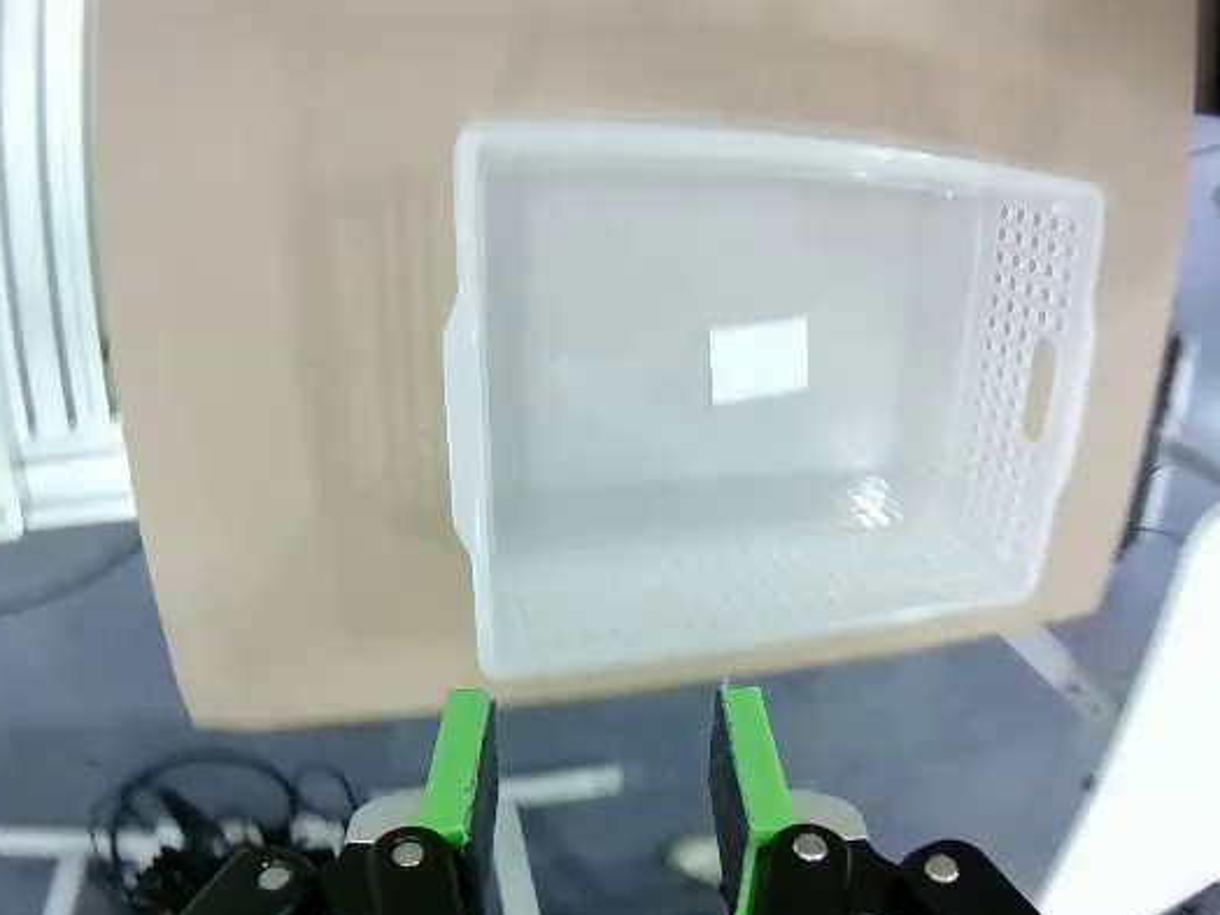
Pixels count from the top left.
Q1. Is there a white label in view?
A1. yes

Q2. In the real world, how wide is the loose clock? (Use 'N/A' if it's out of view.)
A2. N/A

